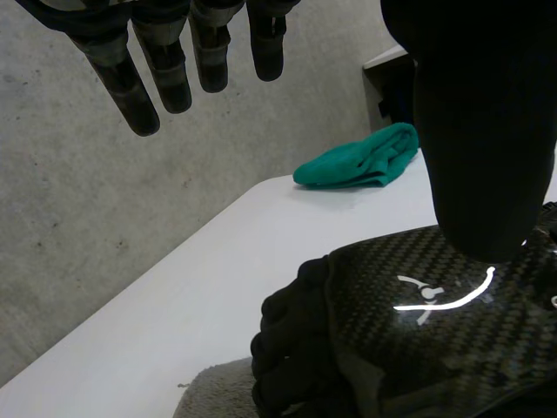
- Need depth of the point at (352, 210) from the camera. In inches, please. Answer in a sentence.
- Relative to the camera, the point at (352, 210) sits at a depth of 22.2 inches.
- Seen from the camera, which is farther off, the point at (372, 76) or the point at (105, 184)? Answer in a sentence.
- Between the point at (372, 76) and the point at (105, 184), the greater distance from the camera belongs to the point at (372, 76).
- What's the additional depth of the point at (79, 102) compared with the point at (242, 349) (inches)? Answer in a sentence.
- Seen from the camera, the point at (79, 102) lies further off than the point at (242, 349) by about 10.2 inches.
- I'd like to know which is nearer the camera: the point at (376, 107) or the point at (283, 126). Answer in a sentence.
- Comparing the point at (376, 107) and the point at (283, 126), the smaller distance from the camera belongs to the point at (283, 126).
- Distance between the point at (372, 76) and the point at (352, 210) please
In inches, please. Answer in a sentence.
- The distance of the point at (372, 76) from the point at (352, 210) is about 54.5 inches.
